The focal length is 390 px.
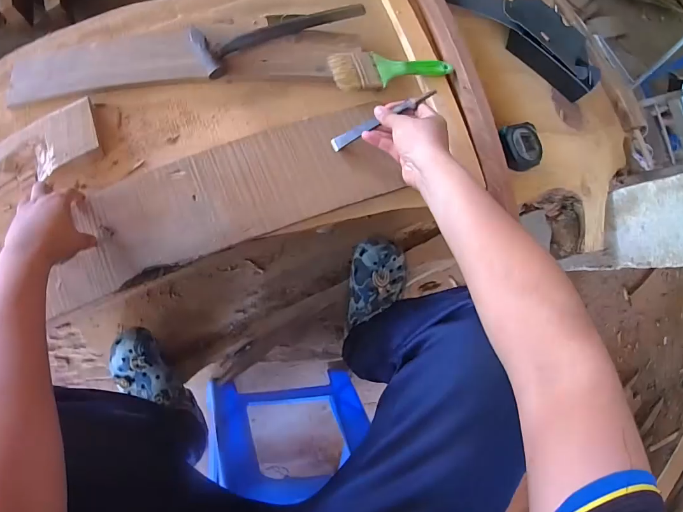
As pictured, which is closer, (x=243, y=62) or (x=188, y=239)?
(x=188, y=239)

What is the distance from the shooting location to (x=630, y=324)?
4.843 feet

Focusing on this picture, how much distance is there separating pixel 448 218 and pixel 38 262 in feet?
1.248

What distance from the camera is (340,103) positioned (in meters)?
0.514

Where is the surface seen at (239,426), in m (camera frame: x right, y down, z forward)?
(-0.192, 0.330, 0.687)

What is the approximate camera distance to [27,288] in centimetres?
24.0

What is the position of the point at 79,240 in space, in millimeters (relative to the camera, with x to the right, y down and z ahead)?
(-272, -22, 344)

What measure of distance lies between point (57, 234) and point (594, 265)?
0.955 meters

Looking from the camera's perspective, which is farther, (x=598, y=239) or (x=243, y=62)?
(x=598, y=239)

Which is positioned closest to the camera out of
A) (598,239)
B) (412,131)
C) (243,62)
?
(412,131)

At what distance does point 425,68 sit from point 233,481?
70.5cm

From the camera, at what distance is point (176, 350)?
0.685 metres

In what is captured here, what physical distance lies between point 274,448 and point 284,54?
89.6 cm

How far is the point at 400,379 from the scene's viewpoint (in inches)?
16.55

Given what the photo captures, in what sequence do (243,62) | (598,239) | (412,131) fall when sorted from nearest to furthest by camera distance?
(412,131), (243,62), (598,239)

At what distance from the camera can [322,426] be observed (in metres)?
0.948

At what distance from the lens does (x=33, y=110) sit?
404mm

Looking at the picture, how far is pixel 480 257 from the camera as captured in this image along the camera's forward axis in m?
0.332

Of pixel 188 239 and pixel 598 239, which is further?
pixel 598 239

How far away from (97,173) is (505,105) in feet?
2.198

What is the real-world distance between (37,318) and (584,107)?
97.6 centimetres

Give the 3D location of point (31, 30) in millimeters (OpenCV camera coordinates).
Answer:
(-841, -695, 720)

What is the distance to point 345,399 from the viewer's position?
82.1 centimetres
